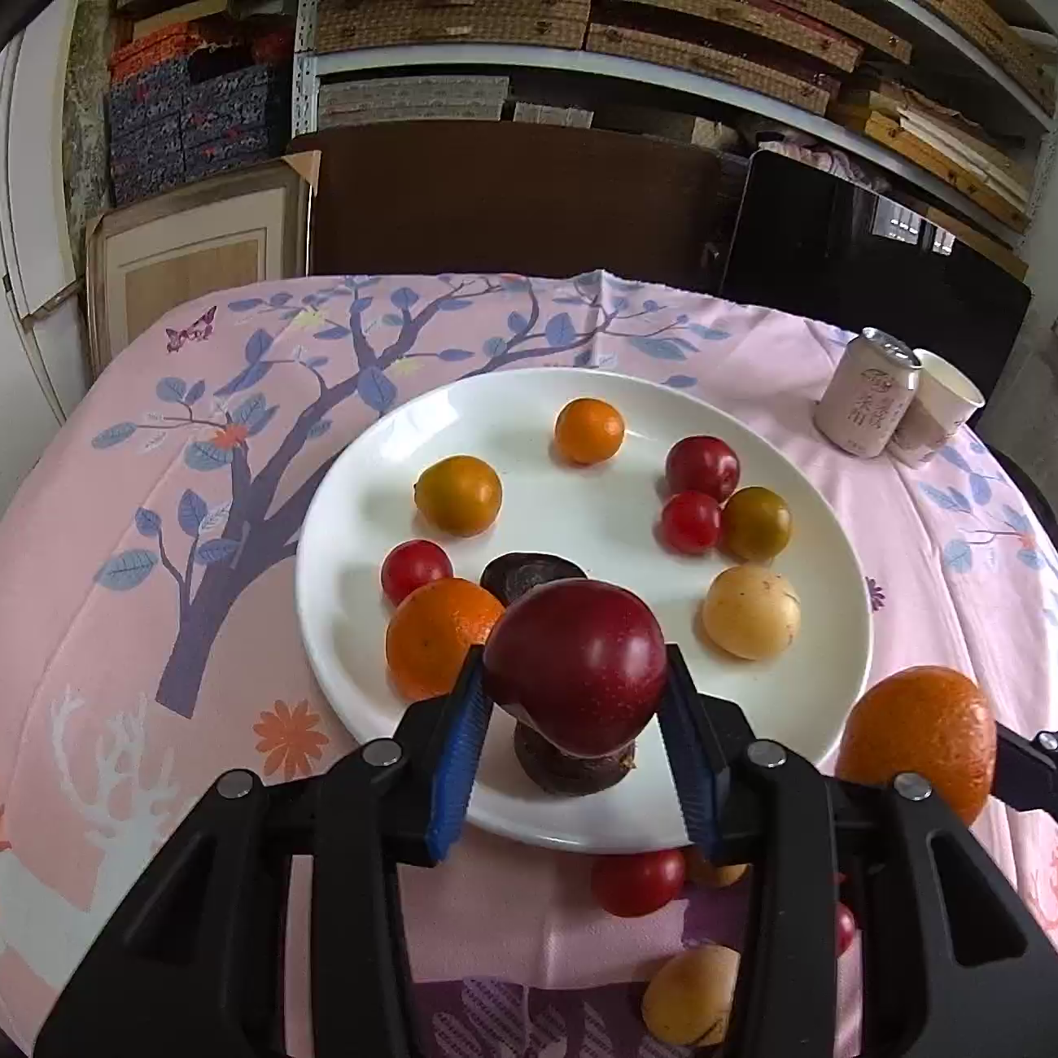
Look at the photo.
- Sweeping your eyes across from the left edge, would the yellow fruit at (751, 611) be seen after or before the midpoint?
Options: after | before
- after
- If a sideways scanning beam hits the dark red plum at (579, 664) after the yellow fruit at (751, 611), is it travelling toward the left or right?
Options: right | left
- left
- If the white plate at (824, 521) were shoved to the right across the picture, would it head toward the edge or the middle?
Options: the edge | the middle
- the edge
